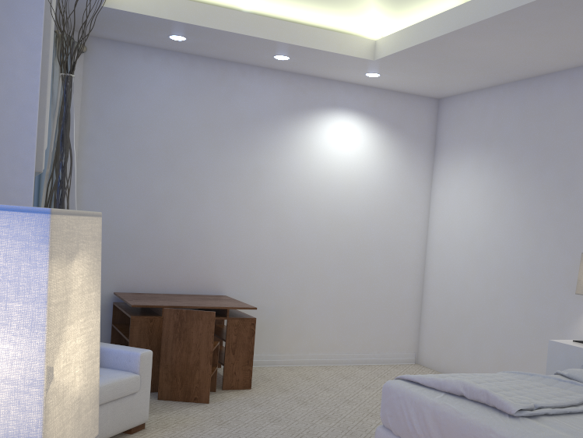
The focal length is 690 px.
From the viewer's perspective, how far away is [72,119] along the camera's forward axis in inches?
56.7

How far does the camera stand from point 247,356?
16.3ft

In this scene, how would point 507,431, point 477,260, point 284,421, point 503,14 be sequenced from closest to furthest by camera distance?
1. point 507,431
2. point 503,14
3. point 284,421
4. point 477,260

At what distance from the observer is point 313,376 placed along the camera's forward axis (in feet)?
18.2

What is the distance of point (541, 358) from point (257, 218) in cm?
250

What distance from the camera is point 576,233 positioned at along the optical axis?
189 inches

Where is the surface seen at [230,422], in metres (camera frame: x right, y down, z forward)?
(-0.37, 1.23, 4.13)

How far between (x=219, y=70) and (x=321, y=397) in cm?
271

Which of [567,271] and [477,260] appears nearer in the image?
[567,271]

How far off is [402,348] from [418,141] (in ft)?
6.36

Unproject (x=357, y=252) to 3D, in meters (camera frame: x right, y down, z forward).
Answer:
(0.60, 0.31, 6.18)

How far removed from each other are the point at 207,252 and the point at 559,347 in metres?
2.79

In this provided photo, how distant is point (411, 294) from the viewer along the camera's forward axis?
642 cm

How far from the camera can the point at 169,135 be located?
18.0 feet

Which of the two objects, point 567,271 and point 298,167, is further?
point 298,167

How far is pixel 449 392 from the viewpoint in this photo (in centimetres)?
301

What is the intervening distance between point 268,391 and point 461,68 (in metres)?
2.82

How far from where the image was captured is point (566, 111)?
5001mm

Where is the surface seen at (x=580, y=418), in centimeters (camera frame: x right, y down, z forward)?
(116, 80, 271)

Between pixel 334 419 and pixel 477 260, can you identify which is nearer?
pixel 334 419

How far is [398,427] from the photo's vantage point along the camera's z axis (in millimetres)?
3101

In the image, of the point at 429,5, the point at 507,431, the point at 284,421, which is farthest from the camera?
the point at 429,5

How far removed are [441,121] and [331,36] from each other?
5.79ft
